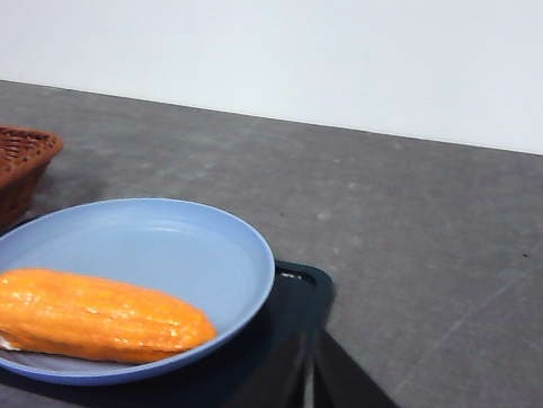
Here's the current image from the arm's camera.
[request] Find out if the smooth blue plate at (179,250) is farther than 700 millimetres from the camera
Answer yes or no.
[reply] no
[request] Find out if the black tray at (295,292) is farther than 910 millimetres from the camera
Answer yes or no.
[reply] no
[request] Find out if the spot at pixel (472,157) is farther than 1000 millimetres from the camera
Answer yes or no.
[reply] no
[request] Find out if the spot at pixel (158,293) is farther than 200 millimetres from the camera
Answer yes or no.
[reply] yes
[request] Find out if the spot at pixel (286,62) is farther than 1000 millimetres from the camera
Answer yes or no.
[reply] no
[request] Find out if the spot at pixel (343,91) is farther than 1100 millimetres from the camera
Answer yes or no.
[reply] no
